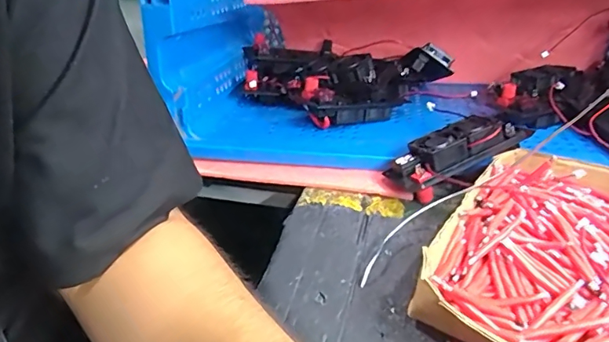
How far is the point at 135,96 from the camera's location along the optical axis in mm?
301

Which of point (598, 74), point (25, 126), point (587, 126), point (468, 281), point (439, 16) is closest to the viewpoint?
point (25, 126)

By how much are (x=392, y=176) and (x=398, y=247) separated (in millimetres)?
99

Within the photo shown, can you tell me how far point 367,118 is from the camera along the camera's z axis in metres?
0.56

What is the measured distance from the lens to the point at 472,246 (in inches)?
13.33

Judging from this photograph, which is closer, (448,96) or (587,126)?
(587,126)

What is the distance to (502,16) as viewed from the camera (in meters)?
0.66

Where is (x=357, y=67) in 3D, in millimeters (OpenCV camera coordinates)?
(60, -117, 560)

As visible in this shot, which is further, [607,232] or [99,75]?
[607,232]

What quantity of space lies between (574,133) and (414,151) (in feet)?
0.61

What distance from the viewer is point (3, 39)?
209mm

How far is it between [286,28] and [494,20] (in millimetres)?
291

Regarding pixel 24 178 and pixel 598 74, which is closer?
pixel 24 178

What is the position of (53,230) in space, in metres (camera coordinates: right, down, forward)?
(-0.135, 0.032, 0.265)

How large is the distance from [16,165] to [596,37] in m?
0.70

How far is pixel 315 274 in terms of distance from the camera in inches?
14.30

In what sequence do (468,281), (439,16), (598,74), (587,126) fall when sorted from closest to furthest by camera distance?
(468,281) → (587,126) → (598,74) → (439,16)

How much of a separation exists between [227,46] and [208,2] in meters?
0.12

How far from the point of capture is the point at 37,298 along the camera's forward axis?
364mm

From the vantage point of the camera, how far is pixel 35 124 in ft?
0.79

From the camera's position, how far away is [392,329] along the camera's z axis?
313 mm

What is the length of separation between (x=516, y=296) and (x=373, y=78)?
0.30 metres

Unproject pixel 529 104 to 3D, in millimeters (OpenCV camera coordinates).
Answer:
(246, -73, 542)
